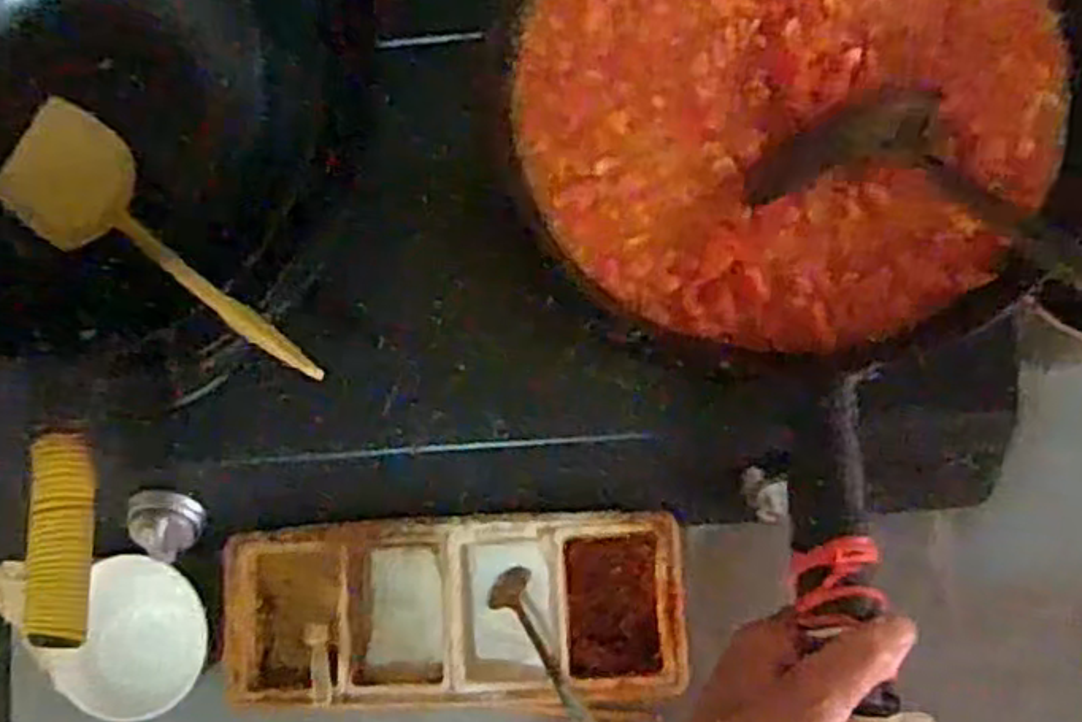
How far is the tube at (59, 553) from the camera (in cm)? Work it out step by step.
Edges: (65, 430), (55, 649)
Physical size ≈ 12.2 cm
Apparent size = √((65 − 55)² + (649 − 430)²) = 219 px
Focal length ≈ 1020 px
Depth = focal length × physical size ÷ apparent size = 1020 × 12.2 ÷ 219 = 56.8 cm
